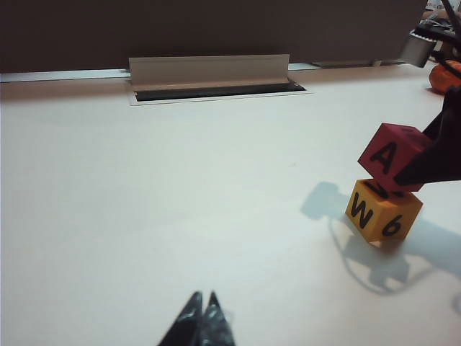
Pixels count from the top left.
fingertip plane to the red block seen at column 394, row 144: 23 centimeters
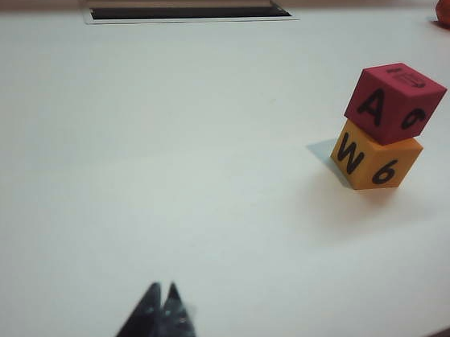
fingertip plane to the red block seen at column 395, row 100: 22 centimeters
